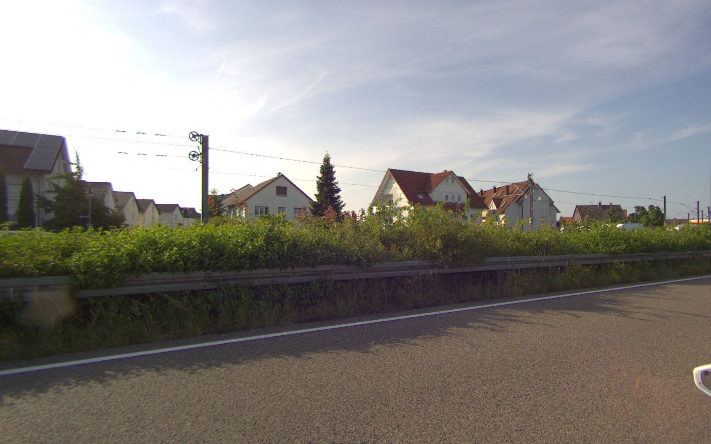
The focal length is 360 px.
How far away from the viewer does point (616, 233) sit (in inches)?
492

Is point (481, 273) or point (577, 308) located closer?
point (577, 308)

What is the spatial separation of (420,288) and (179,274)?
4483 mm

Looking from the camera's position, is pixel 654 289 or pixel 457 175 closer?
pixel 654 289

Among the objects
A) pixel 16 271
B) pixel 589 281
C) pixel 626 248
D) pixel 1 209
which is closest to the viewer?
pixel 16 271

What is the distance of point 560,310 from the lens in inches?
259

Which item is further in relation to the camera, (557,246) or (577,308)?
(557,246)

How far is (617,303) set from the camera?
7.15 metres

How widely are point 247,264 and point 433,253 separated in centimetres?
397

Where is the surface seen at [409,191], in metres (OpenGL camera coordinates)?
(7.41, 4.68, -52.87)

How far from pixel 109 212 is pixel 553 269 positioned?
35.3 meters

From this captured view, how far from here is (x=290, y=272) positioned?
20.6 ft

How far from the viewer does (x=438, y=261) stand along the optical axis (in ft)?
25.3

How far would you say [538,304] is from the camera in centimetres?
699

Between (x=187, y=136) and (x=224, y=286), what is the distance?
58.8 ft

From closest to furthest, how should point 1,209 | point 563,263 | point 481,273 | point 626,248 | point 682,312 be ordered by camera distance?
point 682,312 → point 481,273 → point 563,263 → point 626,248 → point 1,209

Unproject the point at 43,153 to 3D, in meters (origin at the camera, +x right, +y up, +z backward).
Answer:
(-27.98, 6.07, -32.45)

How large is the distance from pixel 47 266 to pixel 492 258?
27.6 feet

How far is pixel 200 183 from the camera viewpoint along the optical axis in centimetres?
2125

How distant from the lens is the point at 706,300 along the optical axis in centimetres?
764

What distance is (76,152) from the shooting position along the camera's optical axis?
2969 centimetres

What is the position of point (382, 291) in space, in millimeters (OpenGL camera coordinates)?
(468, -1230, -6969)

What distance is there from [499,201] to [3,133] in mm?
68560
